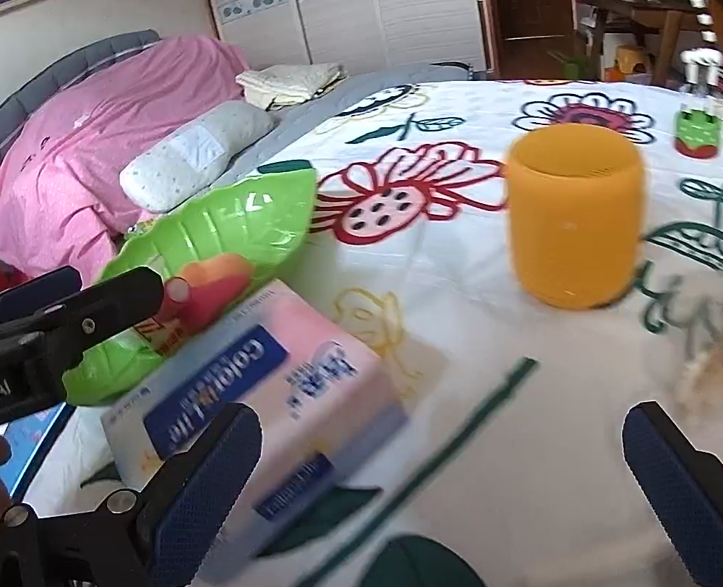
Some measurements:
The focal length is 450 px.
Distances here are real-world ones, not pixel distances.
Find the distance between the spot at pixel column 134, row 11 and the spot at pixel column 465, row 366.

3.460m

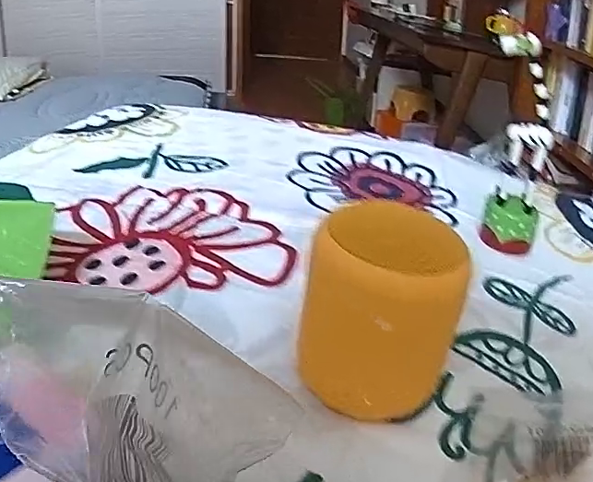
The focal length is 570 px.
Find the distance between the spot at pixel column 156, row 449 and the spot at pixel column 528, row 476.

0.177m

